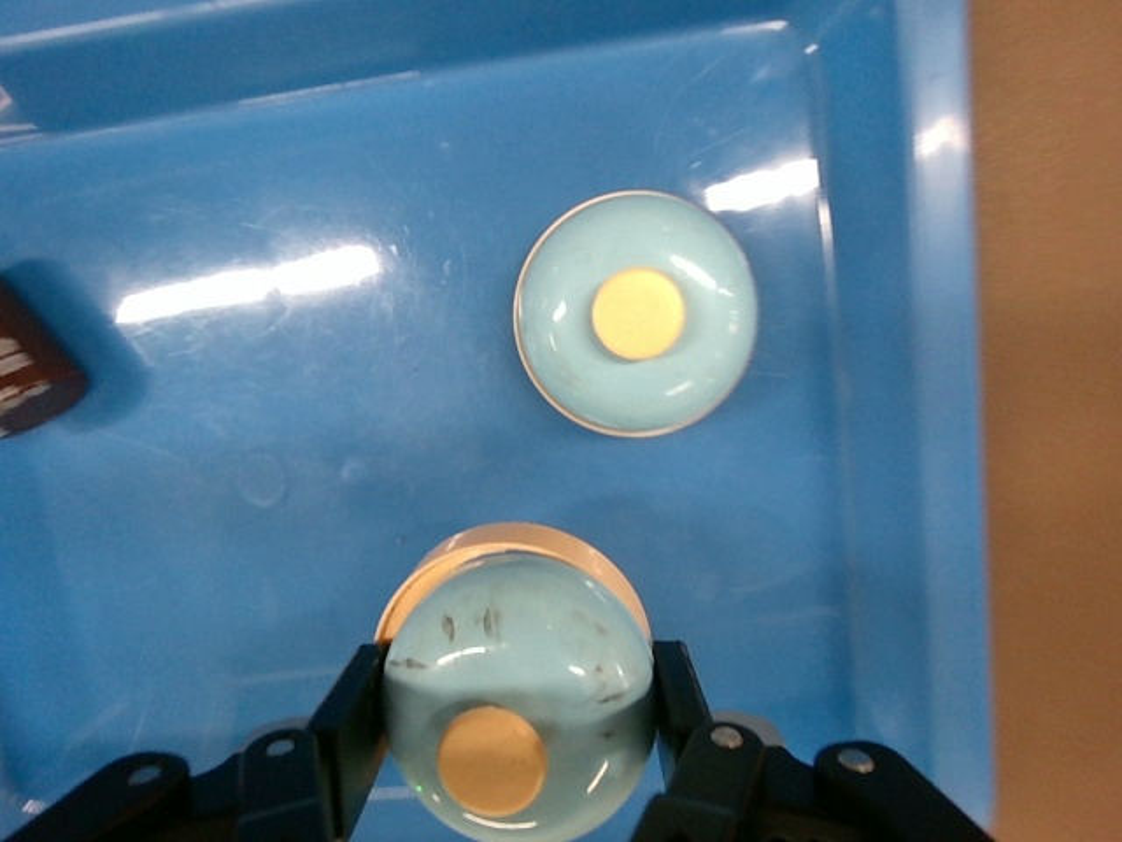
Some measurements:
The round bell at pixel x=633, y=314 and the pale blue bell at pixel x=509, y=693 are 80 mm apart.
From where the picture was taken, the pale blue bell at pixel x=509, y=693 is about 121 mm away.
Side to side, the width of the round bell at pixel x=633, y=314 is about 58 mm.
